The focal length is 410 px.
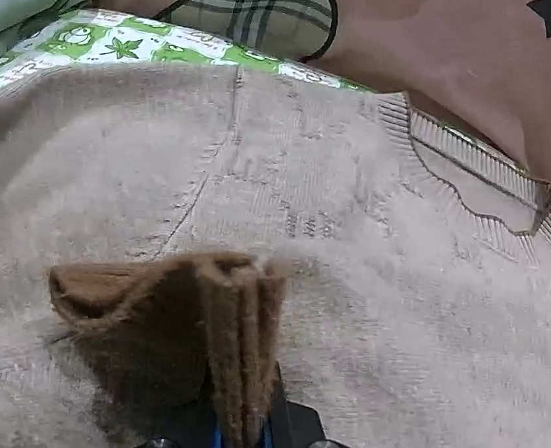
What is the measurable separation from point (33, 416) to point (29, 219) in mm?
81

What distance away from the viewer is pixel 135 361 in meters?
0.10

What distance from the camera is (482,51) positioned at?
0.26m

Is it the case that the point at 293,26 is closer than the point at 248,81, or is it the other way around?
the point at 248,81

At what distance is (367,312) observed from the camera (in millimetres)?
154

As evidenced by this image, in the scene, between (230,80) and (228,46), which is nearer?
(230,80)

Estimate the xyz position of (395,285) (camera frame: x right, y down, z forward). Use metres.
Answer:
(0.054, 0.026, 0.174)

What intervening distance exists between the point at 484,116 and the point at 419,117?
0.06m

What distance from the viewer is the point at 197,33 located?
270mm

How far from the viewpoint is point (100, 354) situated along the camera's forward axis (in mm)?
98

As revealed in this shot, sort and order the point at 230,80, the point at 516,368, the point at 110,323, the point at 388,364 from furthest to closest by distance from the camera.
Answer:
the point at 230,80 → the point at 516,368 → the point at 388,364 → the point at 110,323

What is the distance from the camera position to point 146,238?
14.5 centimetres

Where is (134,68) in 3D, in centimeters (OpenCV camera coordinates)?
(-7.2, -8.4, 19.5)

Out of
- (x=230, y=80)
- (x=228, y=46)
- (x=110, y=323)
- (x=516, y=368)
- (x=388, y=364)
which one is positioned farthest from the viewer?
(x=228, y=46)

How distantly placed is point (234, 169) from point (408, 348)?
0.11m

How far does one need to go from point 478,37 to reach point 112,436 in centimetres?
31.6

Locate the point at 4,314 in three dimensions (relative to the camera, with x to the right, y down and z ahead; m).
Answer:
(-0.088, 0.027, 0.108)

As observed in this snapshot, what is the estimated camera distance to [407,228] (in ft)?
0.68

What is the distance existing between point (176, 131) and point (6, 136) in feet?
0.27

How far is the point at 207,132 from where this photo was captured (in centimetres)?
19.9

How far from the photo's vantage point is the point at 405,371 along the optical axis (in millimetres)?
147

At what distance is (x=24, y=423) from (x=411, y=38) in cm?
31.0

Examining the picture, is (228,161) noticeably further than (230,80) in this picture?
No
